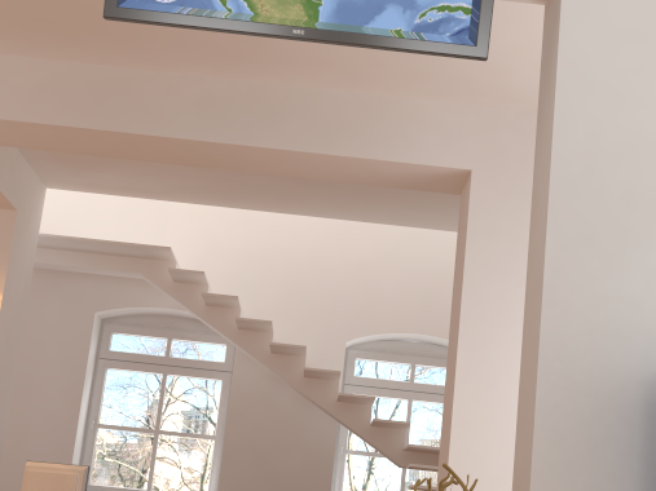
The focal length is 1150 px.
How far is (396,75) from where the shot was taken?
6.48 meters

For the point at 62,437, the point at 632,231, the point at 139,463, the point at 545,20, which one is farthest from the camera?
the point at 139,463

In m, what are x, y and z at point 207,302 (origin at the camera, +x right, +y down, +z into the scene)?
(-1.01, 0.49, 9.66)

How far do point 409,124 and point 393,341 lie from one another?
434 centimetres

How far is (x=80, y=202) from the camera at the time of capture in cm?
1070

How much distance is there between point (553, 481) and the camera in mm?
3826

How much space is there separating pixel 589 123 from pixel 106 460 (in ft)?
29.8

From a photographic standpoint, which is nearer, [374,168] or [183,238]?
[374,168]

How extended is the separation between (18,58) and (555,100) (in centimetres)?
377

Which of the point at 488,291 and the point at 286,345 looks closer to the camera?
the point at 488,291

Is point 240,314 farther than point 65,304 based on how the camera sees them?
No

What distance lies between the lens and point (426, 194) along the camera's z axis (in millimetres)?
8538

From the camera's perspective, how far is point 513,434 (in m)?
6.30

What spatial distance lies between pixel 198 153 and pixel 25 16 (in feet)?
4.19

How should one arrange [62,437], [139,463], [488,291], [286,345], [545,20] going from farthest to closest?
[139,463] > [62,437] > [286,345] > [488,291] > [545,20]

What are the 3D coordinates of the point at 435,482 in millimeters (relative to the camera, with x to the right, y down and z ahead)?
(1147, 2536, 12163)

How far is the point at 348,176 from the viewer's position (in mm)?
7041

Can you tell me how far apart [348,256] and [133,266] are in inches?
78.8

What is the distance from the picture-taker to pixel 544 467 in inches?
151

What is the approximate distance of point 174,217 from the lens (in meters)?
10.7

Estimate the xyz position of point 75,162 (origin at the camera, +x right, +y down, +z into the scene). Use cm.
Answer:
(-190, -63, 869)

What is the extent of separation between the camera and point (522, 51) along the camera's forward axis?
236 inches

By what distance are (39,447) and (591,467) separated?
7233mm
